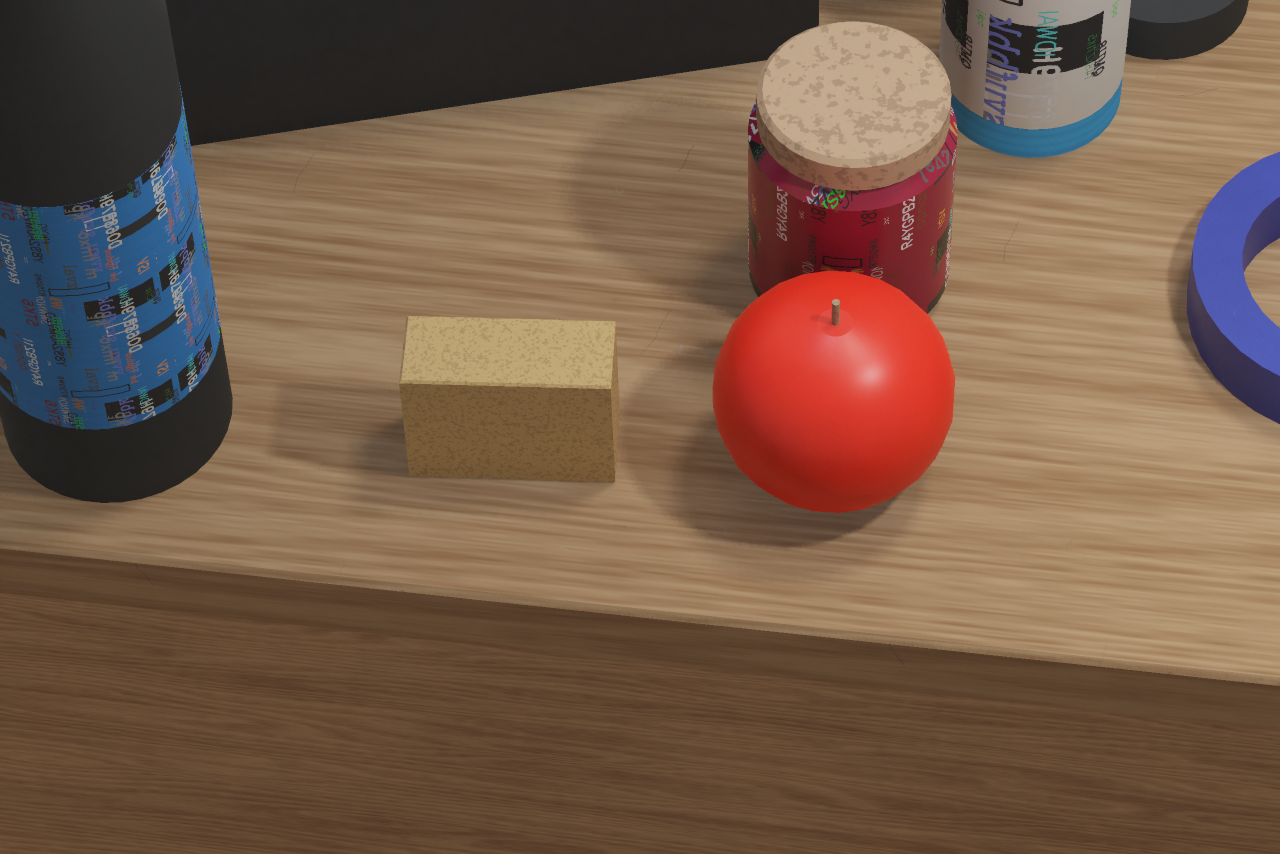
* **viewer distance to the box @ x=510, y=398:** 4.3 ft
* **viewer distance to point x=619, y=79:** 4.7 ft
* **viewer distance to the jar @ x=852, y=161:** 4.3 ft
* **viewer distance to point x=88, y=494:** 4.4 ft
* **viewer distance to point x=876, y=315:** 4.2 ft
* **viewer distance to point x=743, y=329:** 4.3 ft
